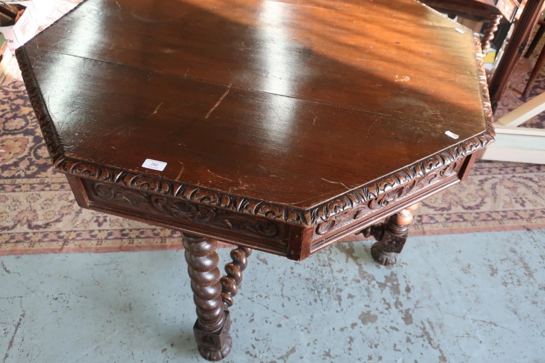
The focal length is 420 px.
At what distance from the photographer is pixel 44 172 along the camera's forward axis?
1.88 m

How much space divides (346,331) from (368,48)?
91cm

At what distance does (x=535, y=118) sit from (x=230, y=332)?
6.66 feet

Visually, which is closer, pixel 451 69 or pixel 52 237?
pixel 451 69

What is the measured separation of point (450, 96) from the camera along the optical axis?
1.04m

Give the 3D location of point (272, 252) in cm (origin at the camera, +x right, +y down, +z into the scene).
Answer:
(0, 15, 89)

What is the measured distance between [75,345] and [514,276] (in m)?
1.56

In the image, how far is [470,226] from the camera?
1.76 m

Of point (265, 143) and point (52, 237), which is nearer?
point (265, 143)

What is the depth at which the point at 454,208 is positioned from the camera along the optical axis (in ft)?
6.04

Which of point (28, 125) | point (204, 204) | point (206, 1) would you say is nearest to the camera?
point (204, 204)

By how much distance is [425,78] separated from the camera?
3.58 ft

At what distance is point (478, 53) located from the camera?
3.97 ft

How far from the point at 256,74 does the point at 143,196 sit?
1.42 feet

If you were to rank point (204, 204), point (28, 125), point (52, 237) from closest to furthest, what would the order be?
point (204, 204), point (52, 237), point (28, 125)

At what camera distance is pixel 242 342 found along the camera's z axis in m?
1.38

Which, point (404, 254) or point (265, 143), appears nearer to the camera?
point (265, 143)

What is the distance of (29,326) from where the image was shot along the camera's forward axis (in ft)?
4.47

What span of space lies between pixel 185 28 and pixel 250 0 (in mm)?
275

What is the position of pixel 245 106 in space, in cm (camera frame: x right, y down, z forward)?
(-6, -17, 98)

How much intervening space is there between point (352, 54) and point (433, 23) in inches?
13.9

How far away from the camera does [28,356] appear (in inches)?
50.9

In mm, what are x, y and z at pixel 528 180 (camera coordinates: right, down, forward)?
(1202, -5, 1983)
